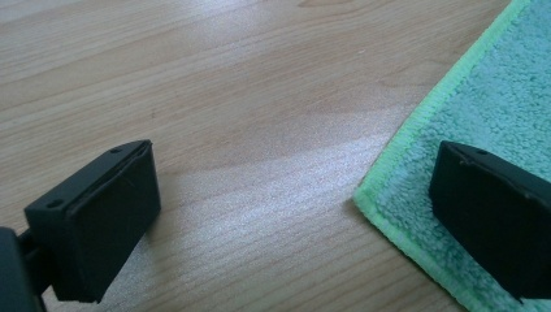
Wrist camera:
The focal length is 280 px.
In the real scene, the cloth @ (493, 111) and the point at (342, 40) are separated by 6.5 cm, point to point.
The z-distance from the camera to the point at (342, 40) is 12.6 cm.
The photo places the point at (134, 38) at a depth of 12.5 cm.
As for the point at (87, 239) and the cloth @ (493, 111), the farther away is the cloth @ (493, 111).
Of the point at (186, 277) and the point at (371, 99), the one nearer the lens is the point at (186, 277).
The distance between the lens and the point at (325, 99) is 11.3 cm.
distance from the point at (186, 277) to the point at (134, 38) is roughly 10.4 cm
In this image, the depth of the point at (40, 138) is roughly 10.5 cm.
